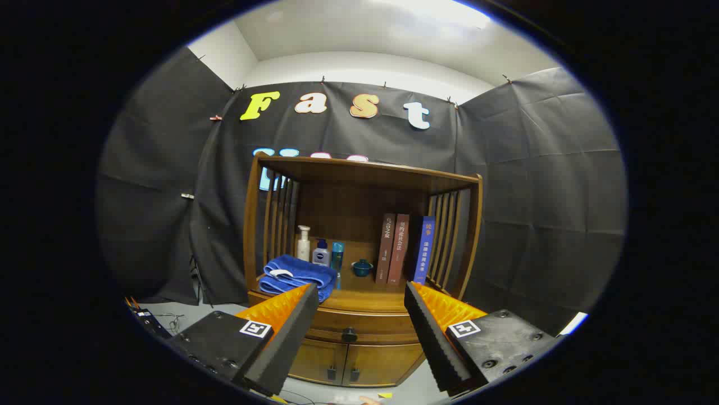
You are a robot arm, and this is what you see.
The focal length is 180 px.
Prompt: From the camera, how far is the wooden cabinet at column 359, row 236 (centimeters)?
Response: About 71.7 centimeters.

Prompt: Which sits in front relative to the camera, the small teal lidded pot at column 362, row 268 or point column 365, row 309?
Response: Point column 365, row 309.

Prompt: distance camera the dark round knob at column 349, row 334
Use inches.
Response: About 12.0 inches.

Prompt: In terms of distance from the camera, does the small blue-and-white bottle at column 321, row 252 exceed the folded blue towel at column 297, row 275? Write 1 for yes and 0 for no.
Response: 1

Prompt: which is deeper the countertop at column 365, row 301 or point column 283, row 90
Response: Point column 283, row 90.

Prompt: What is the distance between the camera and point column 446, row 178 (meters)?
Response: About 0.403 meters.

